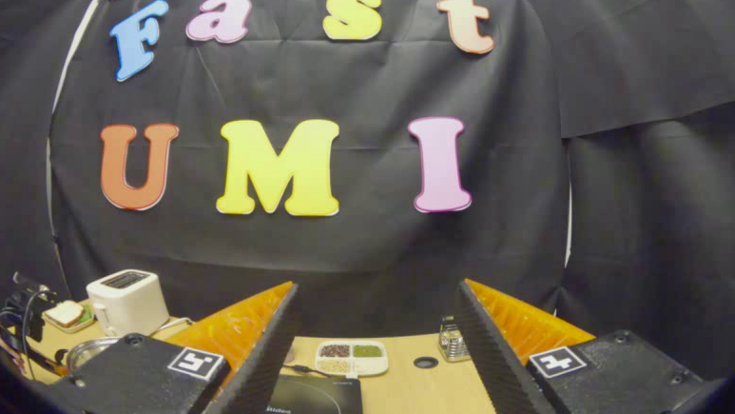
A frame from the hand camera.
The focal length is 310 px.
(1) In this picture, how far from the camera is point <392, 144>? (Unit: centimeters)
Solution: 86.5
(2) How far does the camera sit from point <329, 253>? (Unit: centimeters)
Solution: 86.4
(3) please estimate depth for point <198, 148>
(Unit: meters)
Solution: 0.819
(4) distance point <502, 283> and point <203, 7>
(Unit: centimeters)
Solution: 153.4
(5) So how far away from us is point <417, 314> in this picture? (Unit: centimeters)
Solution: 88.3
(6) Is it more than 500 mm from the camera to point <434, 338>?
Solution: yes
